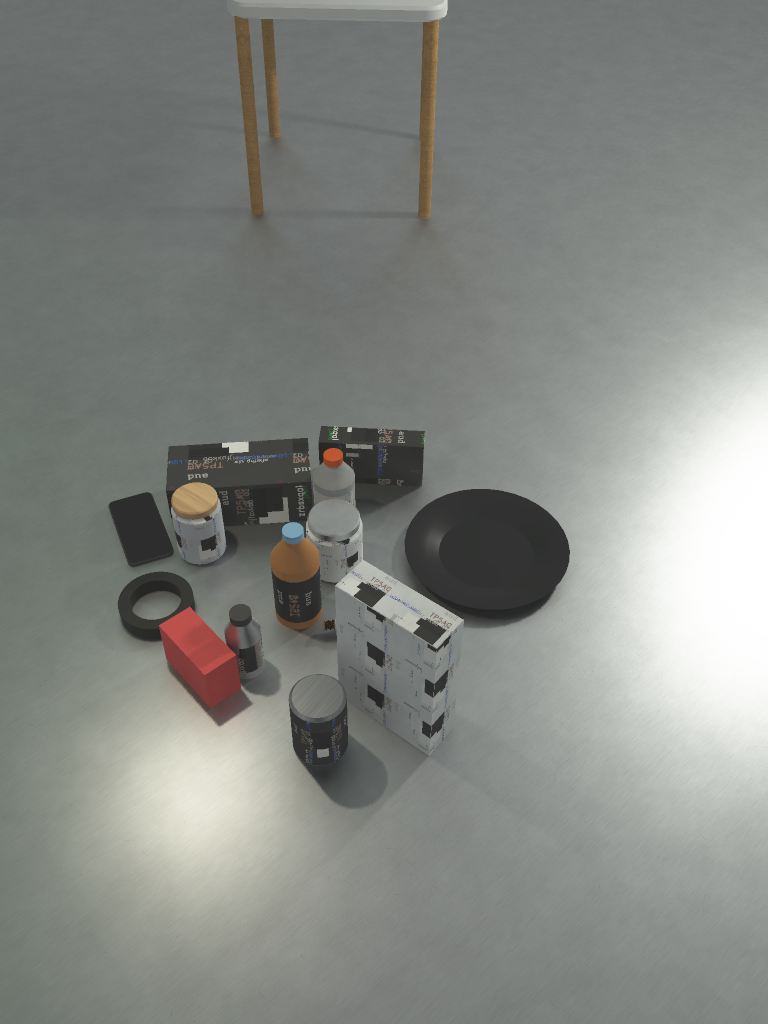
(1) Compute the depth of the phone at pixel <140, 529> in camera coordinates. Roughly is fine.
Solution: I'd say 6 ft.
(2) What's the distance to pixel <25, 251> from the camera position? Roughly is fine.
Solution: Approximately 7 ft.
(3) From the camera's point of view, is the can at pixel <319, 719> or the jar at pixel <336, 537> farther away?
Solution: The jar, by depth.
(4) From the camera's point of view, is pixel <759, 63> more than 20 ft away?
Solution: nope
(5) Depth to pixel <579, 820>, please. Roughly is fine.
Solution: I'd estimate 4 ft.
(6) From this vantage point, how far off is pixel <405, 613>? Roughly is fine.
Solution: Estimated at 4 ft.
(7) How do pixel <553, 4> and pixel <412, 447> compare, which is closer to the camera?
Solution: It's pixel <412, 447>.
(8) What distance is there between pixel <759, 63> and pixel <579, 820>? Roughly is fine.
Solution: Around 8 ft, point to point.
